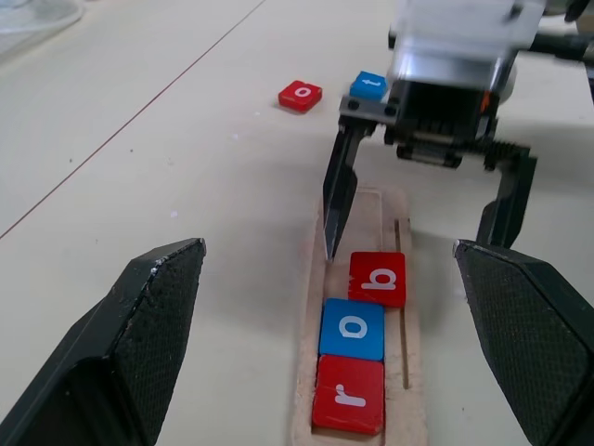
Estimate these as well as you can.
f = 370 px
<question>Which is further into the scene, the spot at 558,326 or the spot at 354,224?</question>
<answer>spot at 354,224</answer>
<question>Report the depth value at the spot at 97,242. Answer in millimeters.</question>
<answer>225</answer>
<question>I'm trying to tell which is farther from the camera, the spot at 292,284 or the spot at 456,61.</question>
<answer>spot at 292,284</answer>
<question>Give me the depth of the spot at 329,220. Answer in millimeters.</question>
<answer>201</answer>
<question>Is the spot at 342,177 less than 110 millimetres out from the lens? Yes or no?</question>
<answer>no</answer>
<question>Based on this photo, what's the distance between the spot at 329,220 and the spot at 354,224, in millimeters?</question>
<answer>33</answer>
